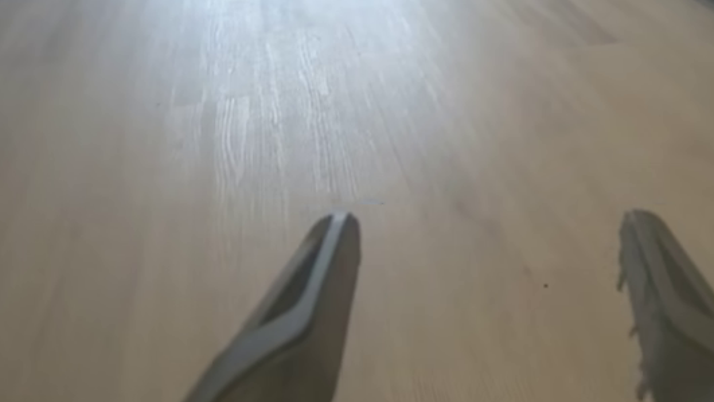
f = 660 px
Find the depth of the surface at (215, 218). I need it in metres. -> 1.016 m
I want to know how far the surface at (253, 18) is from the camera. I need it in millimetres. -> 1634 mm
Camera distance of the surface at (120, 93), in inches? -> 54.7 in
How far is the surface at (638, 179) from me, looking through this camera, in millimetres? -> 937 mm
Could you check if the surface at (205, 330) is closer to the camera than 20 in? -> Nope
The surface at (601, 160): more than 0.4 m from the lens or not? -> Yep
